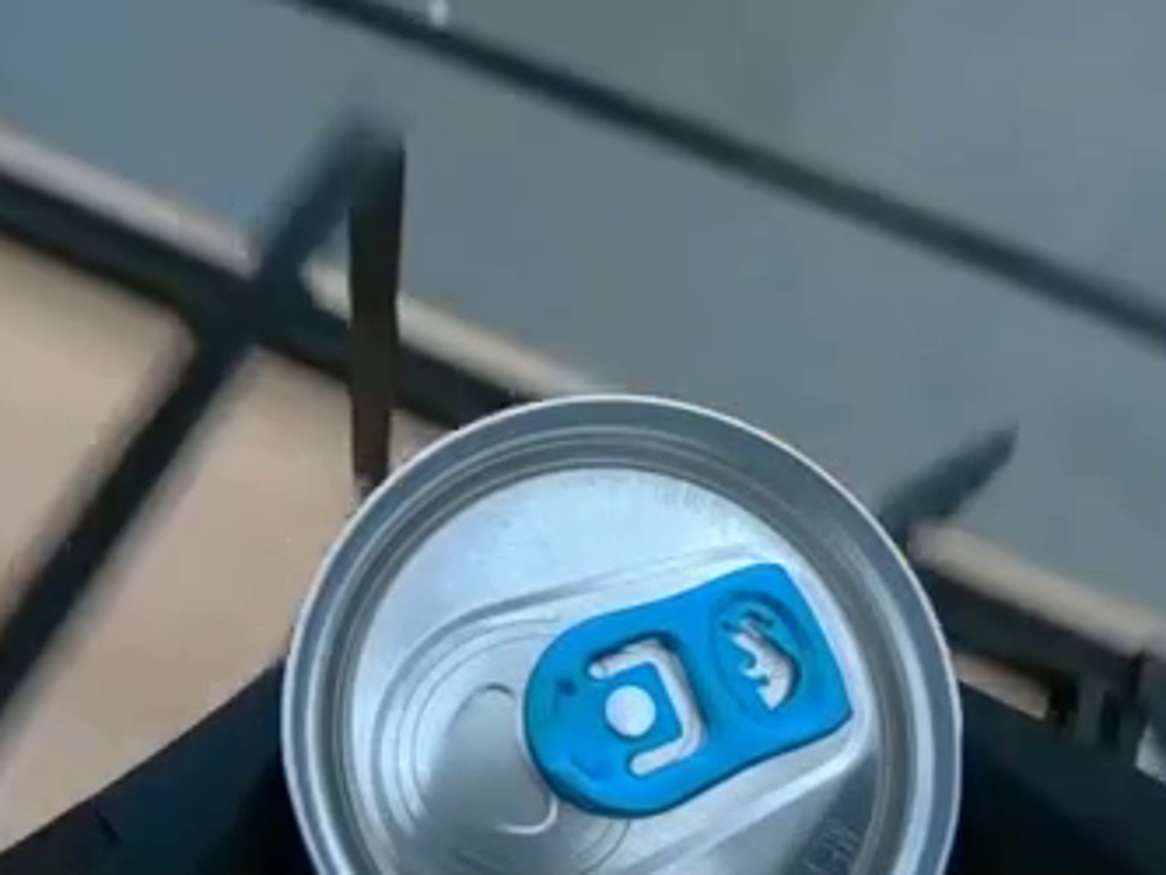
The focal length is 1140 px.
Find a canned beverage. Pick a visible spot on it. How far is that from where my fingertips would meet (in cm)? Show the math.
Where the fingertips would meet: at (619, 700), depth ≈ 10.9 cm
Canned beverage: at (621, 694), depth ≈ 9.0 cm
Forward = object depth - fingertip depth = 9.0 - 10.9 = -1.9 cm
Right of the fingertips ≈ -0.2 cm
Down from the fingertips ≈ -0.4 cm
Distance = √(forward² + right² + down²) = √((-1.9)² + (-0.2)² + (-0.4)²) = 2.0 cm
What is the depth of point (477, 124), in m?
1.61
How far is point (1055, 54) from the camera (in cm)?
186.7
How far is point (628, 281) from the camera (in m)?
1.51
